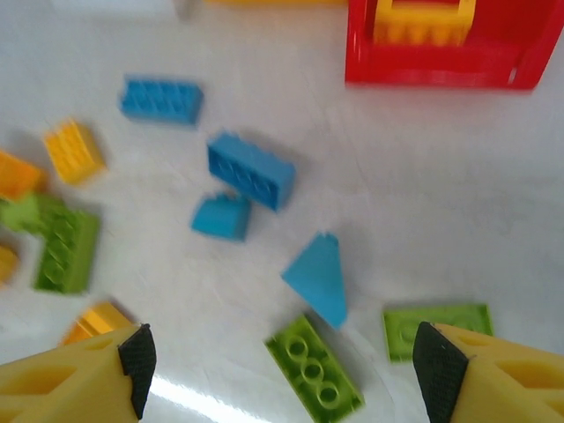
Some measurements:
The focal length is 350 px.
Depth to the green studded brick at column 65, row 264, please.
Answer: Roughly 26.3 centimetres.
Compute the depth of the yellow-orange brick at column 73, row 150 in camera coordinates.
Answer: Roughly 28.4 centimetres.
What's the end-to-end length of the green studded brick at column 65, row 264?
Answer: Roughly 6.3 centimetres.
